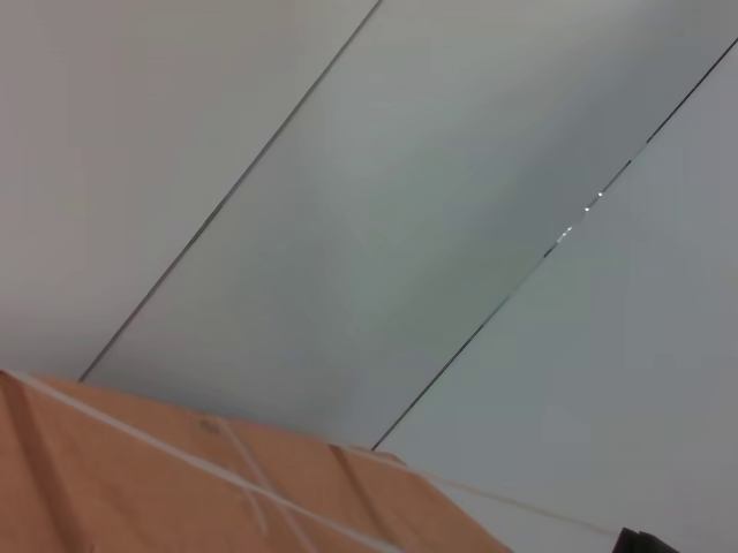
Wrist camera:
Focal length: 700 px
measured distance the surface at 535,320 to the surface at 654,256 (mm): 144
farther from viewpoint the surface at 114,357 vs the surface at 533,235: surface at 533,235
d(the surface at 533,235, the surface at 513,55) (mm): 212
